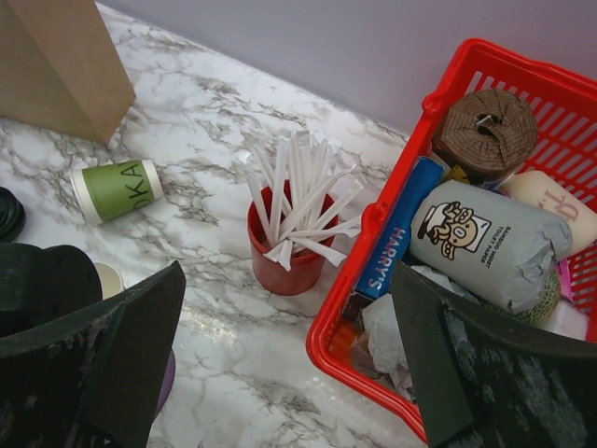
<question>how about the point at [457, 77], is it farther than 20 centimeters from the camera</question>
<answer>yep</answer>
<question>What is the Euclidean distance between the point at [16, 126] and the point at [338, 255]?</question>
<answer>62.7 centimeters</answer>
<question>The point at [16, 126] or the point at [536, 343]: which one is farther away from the camera?</question>
<answer>the point at [16, 126]</answer>
<question>I need to know which of the point at [405, 41] and the point at [32, 58] is farther from the camera.</question>
<answer>the point at [405, 41]</answer>
<question>Work out how far the point at [338, 255] is from the camera's viewpoint.</question>
<answer>36.2 centimeters</answer>
